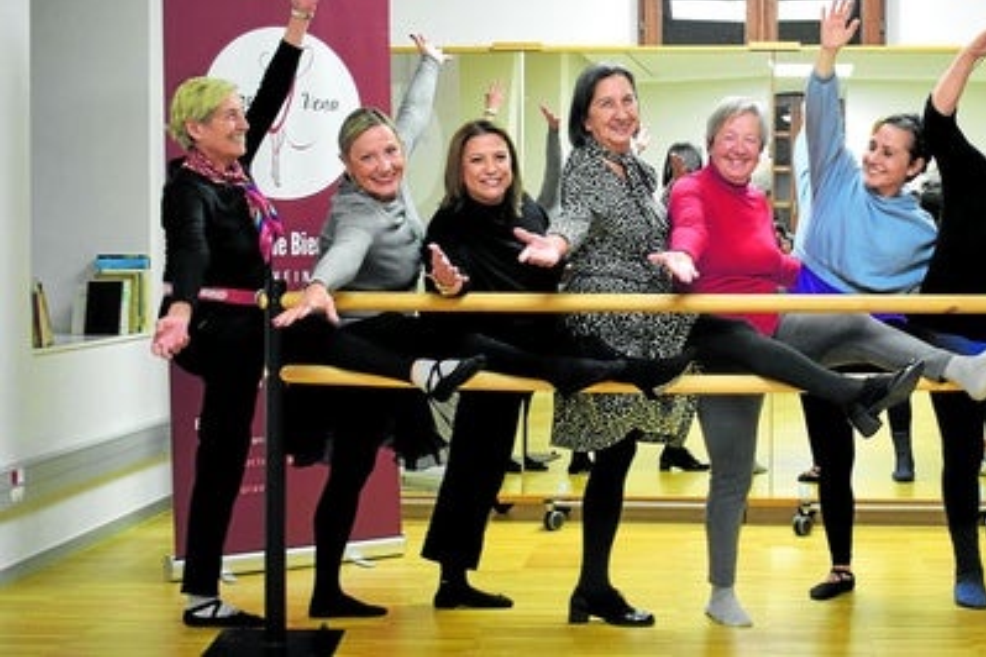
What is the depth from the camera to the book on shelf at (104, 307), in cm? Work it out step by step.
Opposite edges: (106, 278), (106, 336)
True span across the line of sight ≈ 23.0 cm
Span in pixels = 336 − 278 = 58 px
Focal length ≈ 1520 px
Depth = focal length × true span / span in pixels = 1520 × 23.0 / 58 = 602.8 cm
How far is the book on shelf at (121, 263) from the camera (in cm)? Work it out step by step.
Opposite edges: (92, 262), (150, 262)
True span across the line of sight ≈ 23.1 cm
Span in pixels = 150 − 92 = 58 px
Depth = focal length × true span / span in pixels = 1520 × 23.1 / 58 = 605.4 cm
